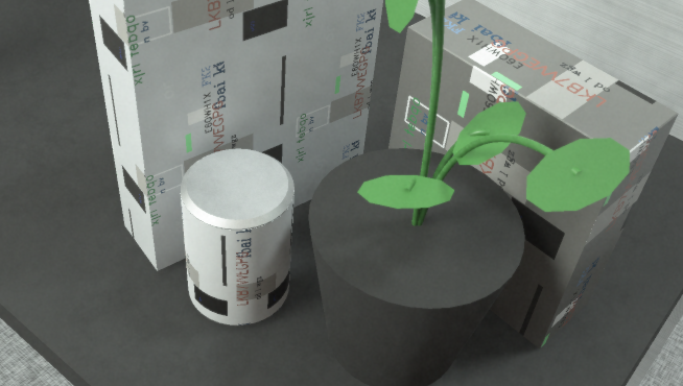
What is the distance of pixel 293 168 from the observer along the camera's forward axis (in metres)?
0.625

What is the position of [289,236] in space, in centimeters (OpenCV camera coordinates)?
(-3.5, 2.9, 54.1)

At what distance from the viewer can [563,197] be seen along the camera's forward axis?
35.5 cm

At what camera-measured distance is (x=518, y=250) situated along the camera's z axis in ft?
1.583

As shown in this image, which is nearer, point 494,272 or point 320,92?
point 494,272

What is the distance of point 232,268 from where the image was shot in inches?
20.58

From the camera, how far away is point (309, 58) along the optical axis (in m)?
0.558

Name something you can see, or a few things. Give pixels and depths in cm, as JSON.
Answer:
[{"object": "can", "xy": [237, 235], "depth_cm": 50.0}]

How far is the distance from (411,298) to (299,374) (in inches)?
5.36

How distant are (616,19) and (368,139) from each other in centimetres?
35.6

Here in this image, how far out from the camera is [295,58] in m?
0.548

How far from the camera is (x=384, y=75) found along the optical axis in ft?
2.618

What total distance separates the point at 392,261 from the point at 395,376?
9.7 centimetres

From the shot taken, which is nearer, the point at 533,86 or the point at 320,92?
the point at 533,86

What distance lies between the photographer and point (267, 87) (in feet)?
1.802

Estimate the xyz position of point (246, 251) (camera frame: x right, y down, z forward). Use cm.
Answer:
(-6.1, 3.8, 51.3)

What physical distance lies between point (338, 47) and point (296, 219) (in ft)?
0.505
